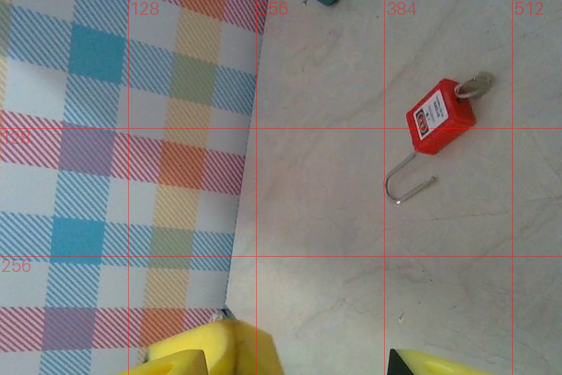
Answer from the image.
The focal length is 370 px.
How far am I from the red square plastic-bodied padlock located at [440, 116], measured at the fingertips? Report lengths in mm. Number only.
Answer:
247
